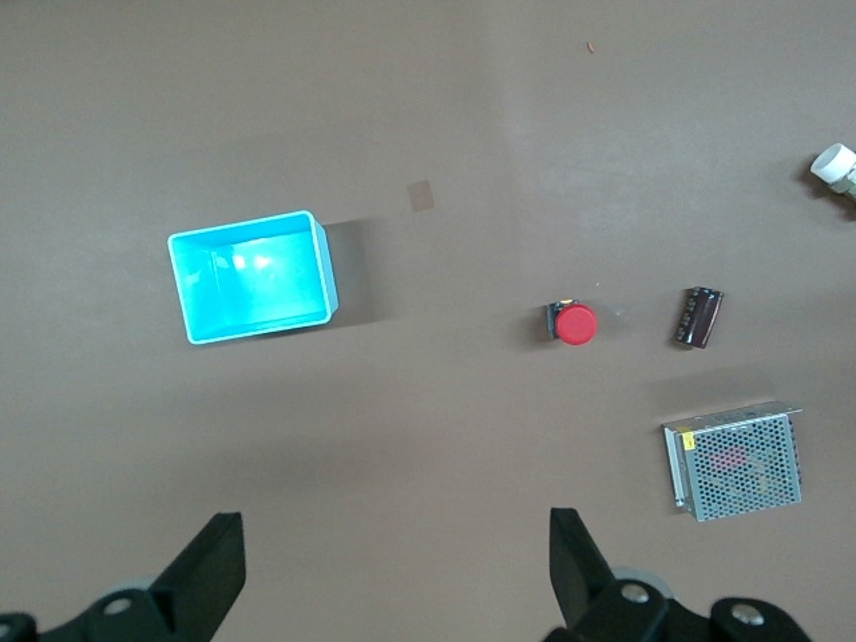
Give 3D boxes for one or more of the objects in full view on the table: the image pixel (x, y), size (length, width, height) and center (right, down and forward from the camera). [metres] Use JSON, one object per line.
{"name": "metal power supply", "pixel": [726, 463], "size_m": [0.128, 0.105, 0.037], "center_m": [0.324, 0.147, 0.547]}
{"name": "blue plastic bin", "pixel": [273, 273], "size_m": [0.152, 0.112, 0.067], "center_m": [-0.169, -0.044, 0.535]}

